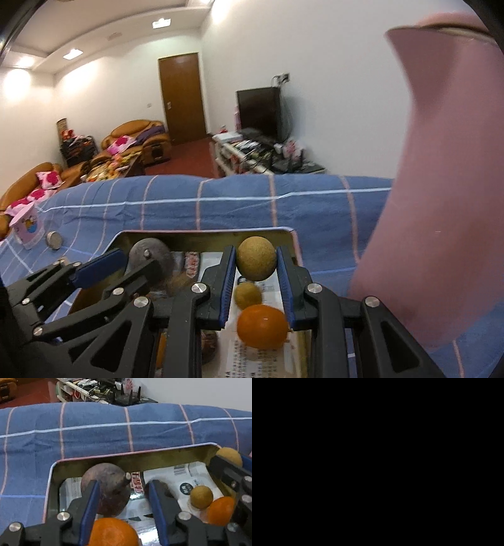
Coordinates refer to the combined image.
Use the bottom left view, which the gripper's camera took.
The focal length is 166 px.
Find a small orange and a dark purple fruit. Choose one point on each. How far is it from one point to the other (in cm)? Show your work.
Small orange: at (220, 510), depth ≈ 13.4 cm
Dark purple fruit: at (106, 491), depth ≈ 13.9 cm
Offset in the image plane ≈ 11.2 cm
Depth offset = 13.9 - 13.4 = 0.5 cm
Distance = √(offset in the image plane² + depth offset²) = √(11.2² + 0.5²) = 11.2 cm
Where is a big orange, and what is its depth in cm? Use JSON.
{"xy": [112, 545], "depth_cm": 10.3}
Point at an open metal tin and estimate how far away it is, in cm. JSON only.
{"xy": [129, 456], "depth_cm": 17.6}
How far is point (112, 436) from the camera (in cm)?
21.2
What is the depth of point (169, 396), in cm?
120.9
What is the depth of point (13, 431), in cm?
20.1
